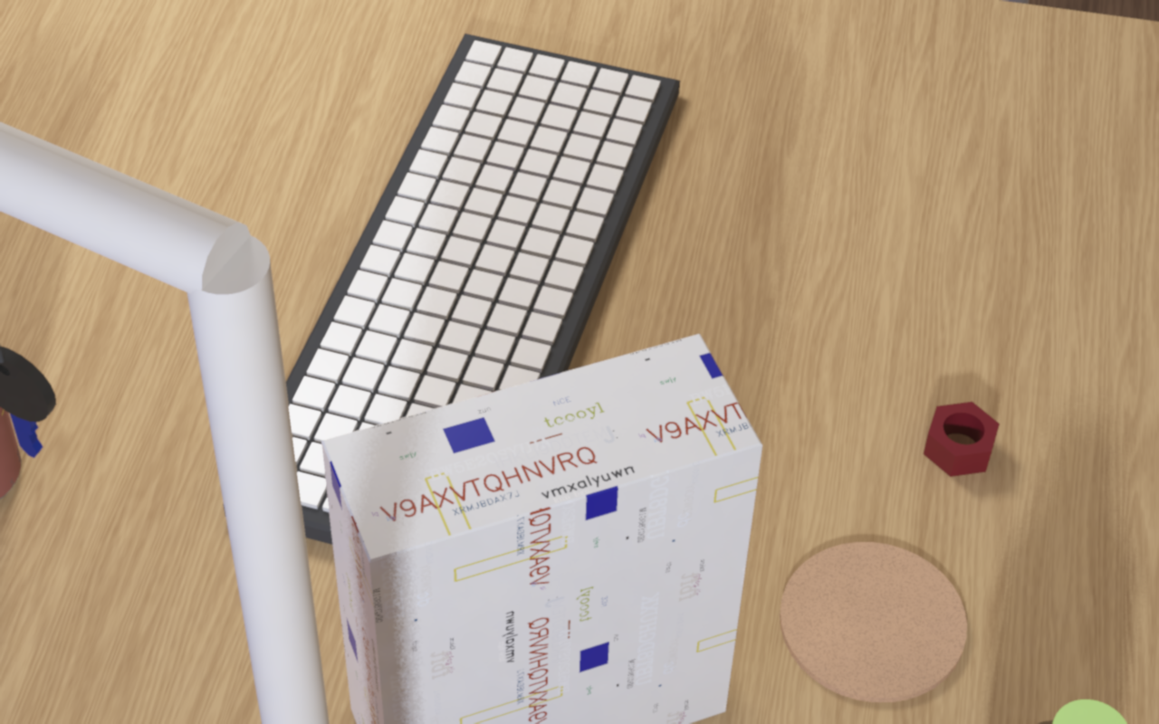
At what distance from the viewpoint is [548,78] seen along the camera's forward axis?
1226 mm

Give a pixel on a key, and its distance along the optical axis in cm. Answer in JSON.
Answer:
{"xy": [24, 398], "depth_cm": 59.2}

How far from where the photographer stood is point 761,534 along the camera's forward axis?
1040 mm

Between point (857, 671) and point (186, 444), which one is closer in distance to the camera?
point (857, 671)

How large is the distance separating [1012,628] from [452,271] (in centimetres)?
34.0

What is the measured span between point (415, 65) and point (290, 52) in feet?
0.242

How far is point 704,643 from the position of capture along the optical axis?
0.922m

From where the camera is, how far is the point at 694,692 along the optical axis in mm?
951

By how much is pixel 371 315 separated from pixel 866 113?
0.322m

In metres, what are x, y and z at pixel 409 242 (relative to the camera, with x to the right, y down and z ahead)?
(-0.090, -0.064, 1.142)

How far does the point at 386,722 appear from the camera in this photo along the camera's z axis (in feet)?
2.864

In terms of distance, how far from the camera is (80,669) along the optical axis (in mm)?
983

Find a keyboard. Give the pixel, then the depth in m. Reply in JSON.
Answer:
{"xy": [478, 245], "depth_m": 1.137}

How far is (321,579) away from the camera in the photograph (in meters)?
1.018

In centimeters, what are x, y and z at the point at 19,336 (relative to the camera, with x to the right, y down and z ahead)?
(-28.9, -1.3, 111.2)

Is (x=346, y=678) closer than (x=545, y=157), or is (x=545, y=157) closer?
(x=346, y=678)

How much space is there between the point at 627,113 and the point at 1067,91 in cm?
26.0

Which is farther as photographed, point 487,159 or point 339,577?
point 487,159

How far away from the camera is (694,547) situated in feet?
2.830
